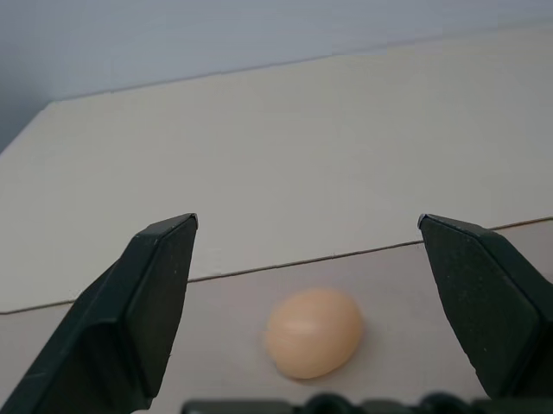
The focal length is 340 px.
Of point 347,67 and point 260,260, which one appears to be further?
point 347,67

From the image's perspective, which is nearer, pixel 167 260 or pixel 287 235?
pixel 167 260

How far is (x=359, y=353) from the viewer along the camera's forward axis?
0.17 meters

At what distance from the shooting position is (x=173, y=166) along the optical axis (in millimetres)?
339

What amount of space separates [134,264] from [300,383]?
122 millimetres

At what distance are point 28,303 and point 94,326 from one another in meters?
0.22

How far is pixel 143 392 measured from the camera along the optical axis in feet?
0.22

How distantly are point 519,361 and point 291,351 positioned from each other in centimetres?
10.1

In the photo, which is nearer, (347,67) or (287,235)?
(287,235)

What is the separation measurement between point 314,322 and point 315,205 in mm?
124

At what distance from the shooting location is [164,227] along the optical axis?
0.08 meters

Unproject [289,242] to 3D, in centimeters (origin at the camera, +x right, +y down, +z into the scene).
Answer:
(0.9, 2.3, 23.7)

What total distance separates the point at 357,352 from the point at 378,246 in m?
0.08

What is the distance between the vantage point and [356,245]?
0.746ft

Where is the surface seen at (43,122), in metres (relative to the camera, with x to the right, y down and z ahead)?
(-0.340, -0.127, 0.488)

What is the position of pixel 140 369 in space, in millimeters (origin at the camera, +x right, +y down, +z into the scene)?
(-26, 31, 65)

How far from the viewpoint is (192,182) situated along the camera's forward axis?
0.31 metres

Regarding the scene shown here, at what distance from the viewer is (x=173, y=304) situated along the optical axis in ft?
0.26

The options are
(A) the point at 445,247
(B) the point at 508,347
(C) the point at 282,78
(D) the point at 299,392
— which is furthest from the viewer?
(C) the point at 282,78

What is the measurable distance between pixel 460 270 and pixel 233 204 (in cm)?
21.2

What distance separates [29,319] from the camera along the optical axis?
21.3 cm

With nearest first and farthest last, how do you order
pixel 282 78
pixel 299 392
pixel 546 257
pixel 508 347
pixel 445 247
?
pixel 508 347
pixel 445 247
pixel 299 392
pixel 546 257
pixel 282 78

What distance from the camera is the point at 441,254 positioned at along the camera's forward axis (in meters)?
0.09
